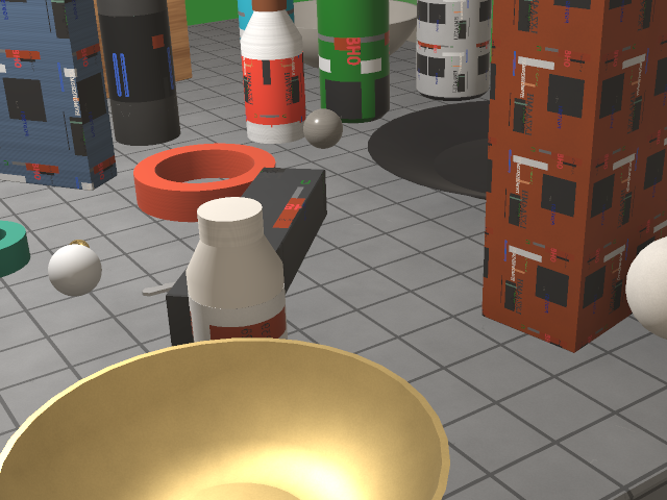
distance camera to the ball @ (323, 128):
797 mm.
the bottle @ (273, 75) range from camera:
810 mm.
depth at the bulb @ (75, 269):
559 mm.
point (311, 9) vs point (444, 33) farther:
Point (311, 9).
point (178, 73) depth from viewpoint:
1039 mm.
estimated 3D distance, the ball @ (323, 128) to the bulb @ (75, 269):
302 mm.
point (452, 484) distance from viewpoint:
403 mm.
